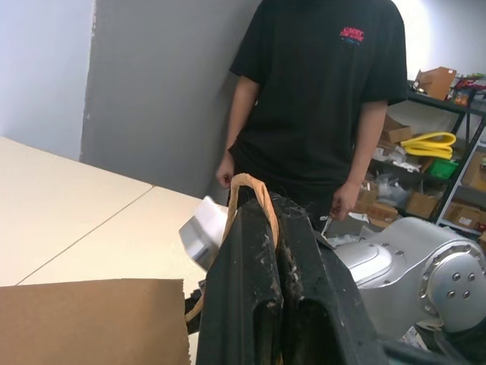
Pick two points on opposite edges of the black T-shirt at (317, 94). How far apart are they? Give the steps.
Real span ≈ 42.5 cm
Opposite edges: (259, 94), (404, 95)
Span in the image = √((404 − 259)² + (95 − 94)²) = 145 px
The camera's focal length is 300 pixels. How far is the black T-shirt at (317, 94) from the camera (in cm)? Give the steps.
Depth = focal length × real span ÷ span in the image = 300 × 42.5 ÷ 145 = 87.9 cm
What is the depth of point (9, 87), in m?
0.63
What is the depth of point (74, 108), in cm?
82.0
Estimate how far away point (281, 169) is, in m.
0.94
